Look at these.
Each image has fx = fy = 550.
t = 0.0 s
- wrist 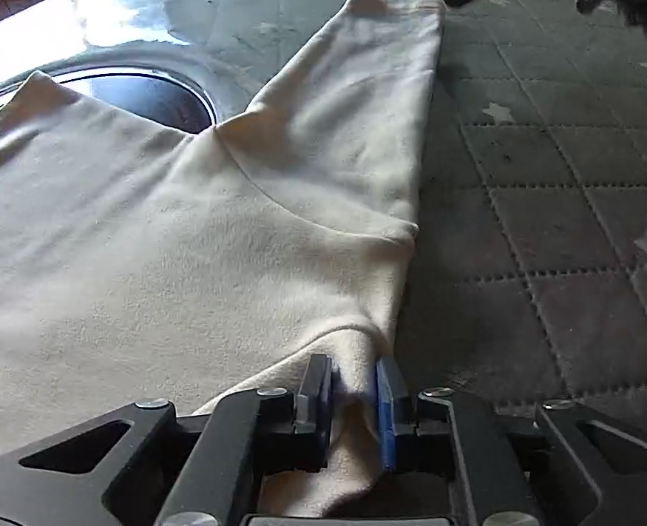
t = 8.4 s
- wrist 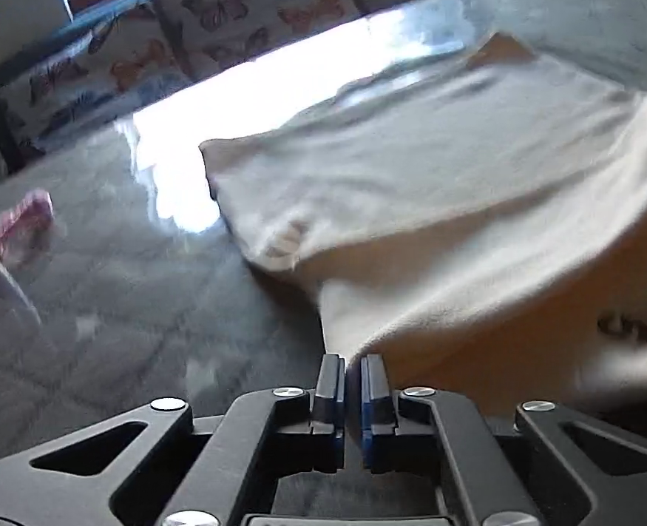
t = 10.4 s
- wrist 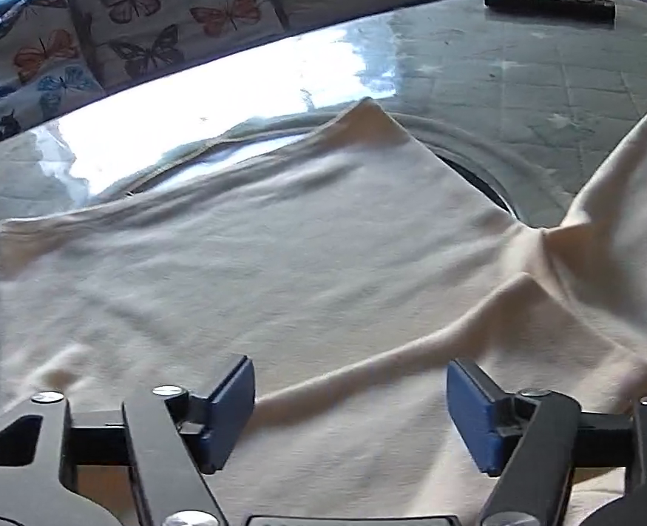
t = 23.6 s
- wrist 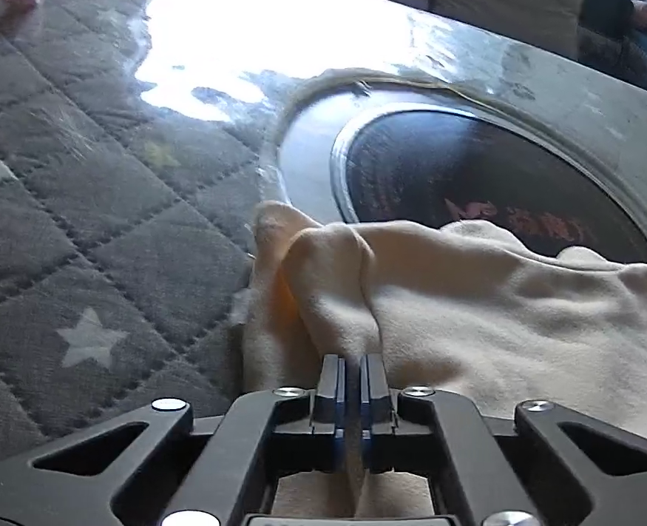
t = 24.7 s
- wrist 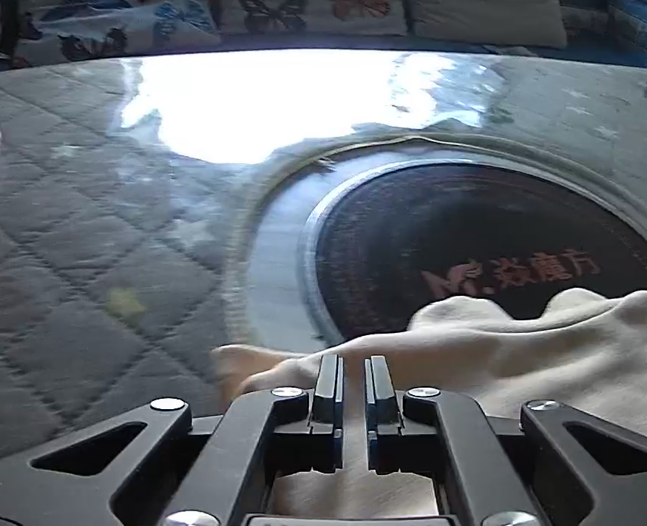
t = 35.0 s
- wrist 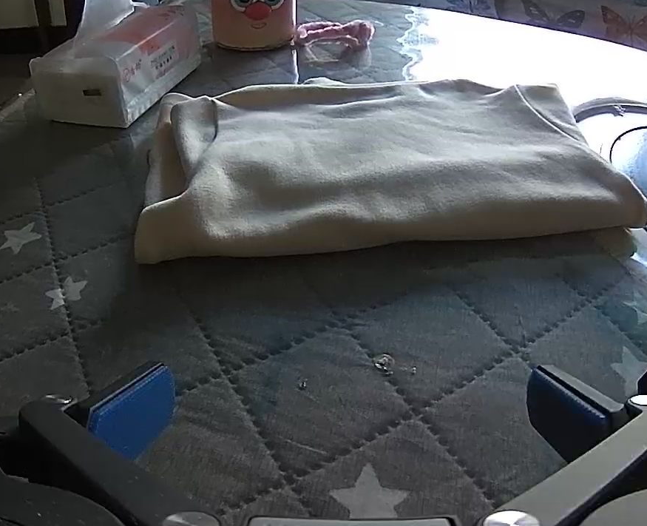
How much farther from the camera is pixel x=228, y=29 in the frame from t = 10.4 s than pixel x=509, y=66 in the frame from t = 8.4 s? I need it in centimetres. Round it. 121 centimetres
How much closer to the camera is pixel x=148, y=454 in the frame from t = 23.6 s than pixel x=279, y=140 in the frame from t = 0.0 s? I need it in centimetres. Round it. 20 centimetres
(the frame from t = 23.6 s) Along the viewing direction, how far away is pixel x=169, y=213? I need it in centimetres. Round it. 22 centimetres
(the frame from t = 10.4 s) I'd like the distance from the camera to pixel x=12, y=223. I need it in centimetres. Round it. 32 centimetres
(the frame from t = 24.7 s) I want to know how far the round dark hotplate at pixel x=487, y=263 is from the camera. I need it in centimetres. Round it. 30 centimetres
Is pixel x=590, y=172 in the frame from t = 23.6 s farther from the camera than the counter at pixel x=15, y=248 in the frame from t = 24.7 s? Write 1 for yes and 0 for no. 1
